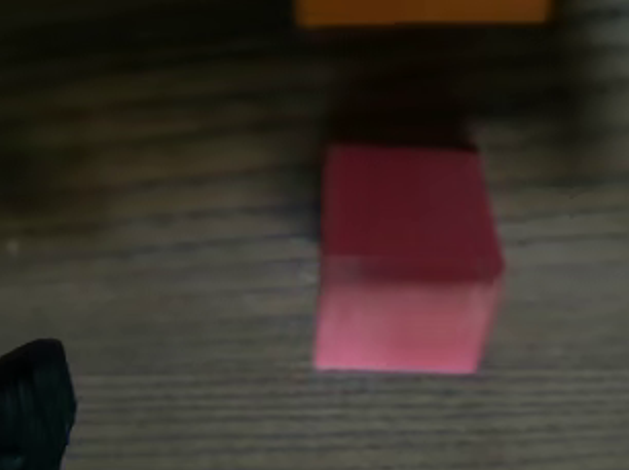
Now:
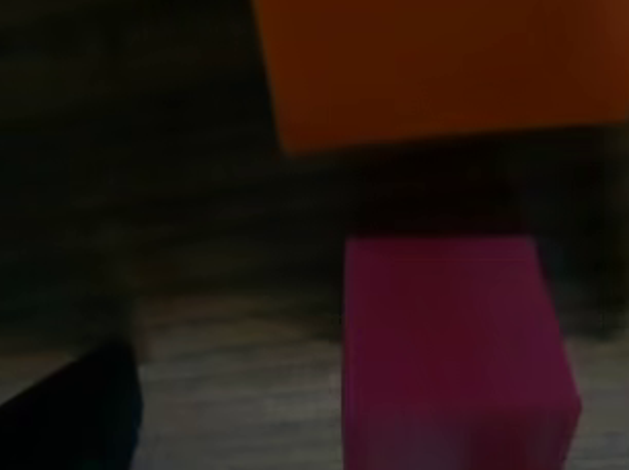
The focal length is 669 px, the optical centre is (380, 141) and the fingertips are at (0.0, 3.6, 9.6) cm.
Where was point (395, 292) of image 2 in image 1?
[366, 182]
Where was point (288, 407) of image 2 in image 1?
[264, 302]
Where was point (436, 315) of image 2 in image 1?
[397, 198]
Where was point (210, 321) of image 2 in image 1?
[207, 214]
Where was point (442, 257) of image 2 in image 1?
[403, 161]
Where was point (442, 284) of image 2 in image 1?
[403, 178]
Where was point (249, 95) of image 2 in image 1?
[259, 10]
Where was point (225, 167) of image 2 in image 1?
[233, 72]
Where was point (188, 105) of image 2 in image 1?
[209, 16]
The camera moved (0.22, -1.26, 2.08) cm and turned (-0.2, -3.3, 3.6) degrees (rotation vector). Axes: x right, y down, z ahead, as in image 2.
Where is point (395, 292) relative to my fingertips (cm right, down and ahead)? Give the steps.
Same point in image 1: (366, 182)
Lens distortion: small
Corrected for the turn = (366, 182) rotated by (0.2, 3.3, -3.6) degrees = (407, 179)
Parallax in y = 179 - 292 = -113 px
Pixels from centre = 179 - 141 = 38 px
Depth = (focal length * move down - pixels from centre * move ahead) / parallax = (669 * (-1.26) - 38 * 2.08) / (-113) = (-842.94 - 79.04) / (-113) = -921.98 / (-113) = 8.2 cm
Right of the camera = (x - centre x) * depth / focal length = (395 - 380) * 8.2 / 669 = 0.2 cm
Down from the camera = (y - centre y) * depth / focal length = (292 - 141) * 8.2 / 669 = 1.9 cm
Offset = (right, down, depth) - fingertips = (0.2, 1.9, 8.2) - (0.0, 3.6, 9.6) = (0.2, -1.7, -1.4) cm
Would the fingertips close on that exact spot? no
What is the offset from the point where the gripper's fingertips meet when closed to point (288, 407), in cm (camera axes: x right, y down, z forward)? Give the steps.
Same point in image 1: (264, 302)
Lens distortion: small
Corrected for the turn = (264, 302) rotated by (0.2, 3.3, -3.6) degrees = (314, 304)
Parallax in y = 304 - 407 = -103 px
Pixels from centre = 304 - 141 = 163 px
Depth = (focal length * move down - pixels from centre * move ahead) / parallax = (669 * (-1.26) - 163 * 2.08) / (-103) = (-842.94 - 339.04) / (-103) = -1181.98 / (-103) = 11.5 cm
Right of the camera = (x - centre x) * depth / focal length = (288 - 380) * 11.5 / 669 = -1.6 cm
Down from the camera = (y - centre y) * depth / focal length = (407 - 141) * 11.5 / 669 = 4.6 cm
Offset = (right, down, depth) - fingertips = (-1.6, 4.6, 11.5) - (0.0, 3.6, 9.6) = (-1.6, 1.0, 1.9) cm
Would the fingertips close on that exact spot? maybe
